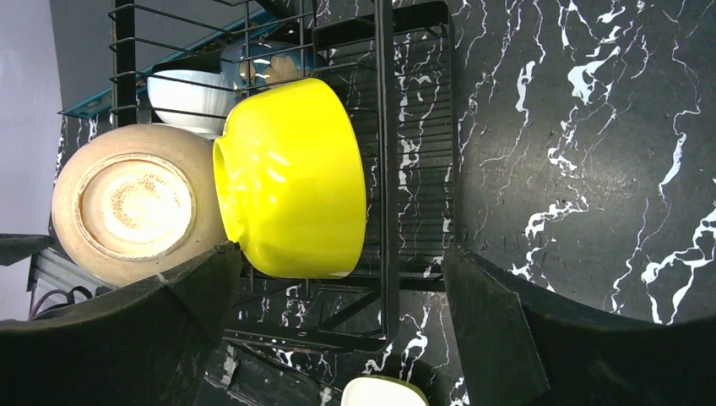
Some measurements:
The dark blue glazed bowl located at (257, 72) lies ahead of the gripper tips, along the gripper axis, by ten inches.
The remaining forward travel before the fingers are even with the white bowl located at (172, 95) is twelve inches.
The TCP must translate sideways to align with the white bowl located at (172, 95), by eight inches to the left.
